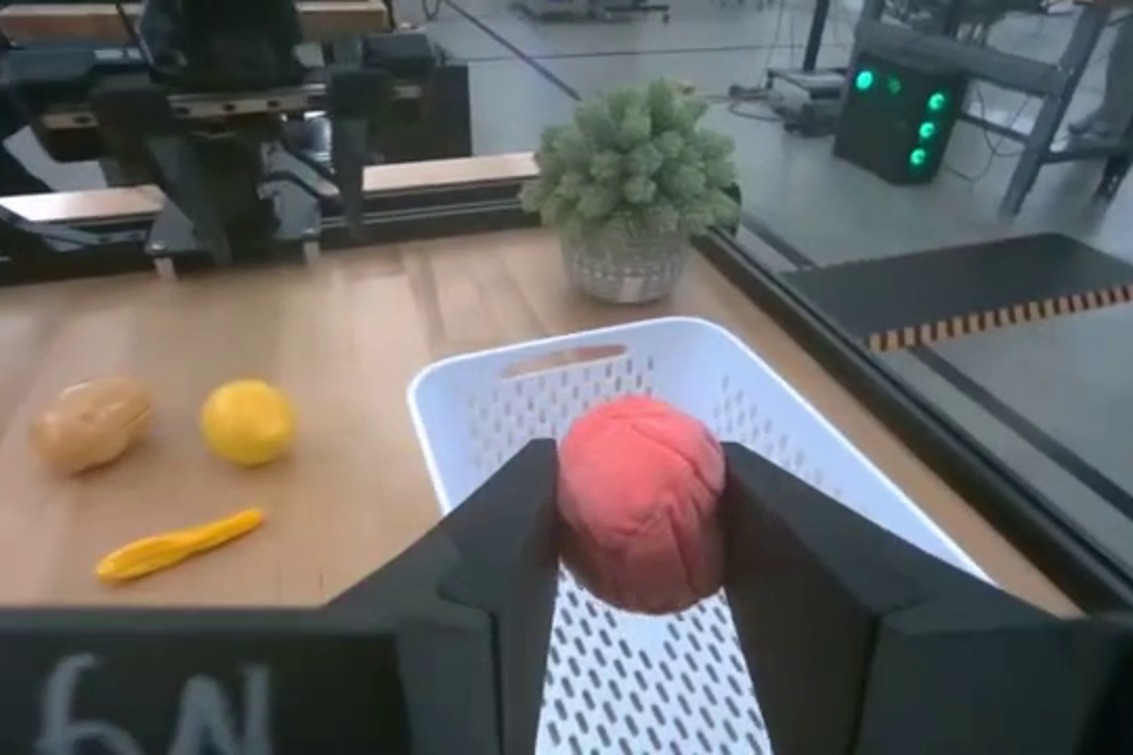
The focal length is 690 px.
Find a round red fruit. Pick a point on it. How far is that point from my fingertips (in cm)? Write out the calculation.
Where the fingertips would meet: pixel (631, 490), depth ~ 10.9 cm
Round red fruit: pixel (643, 504), depth ~ 9.4 cm
Forward = object depth - fingertip depth = 9.4 - 10.9 = -1.5 cm
Right of the fingertips ~ 0.0 cm
Down from the fingertips ~ -0.1 cm
Distance = sqrt(forward**2 + right**2 + down**2) = sqrt((-1.5)**2 + 0.0**2 + (-0.1)**2) = 1.5 cm
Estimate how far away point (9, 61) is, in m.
0.276
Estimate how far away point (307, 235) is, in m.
0.535
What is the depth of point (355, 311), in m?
0.485
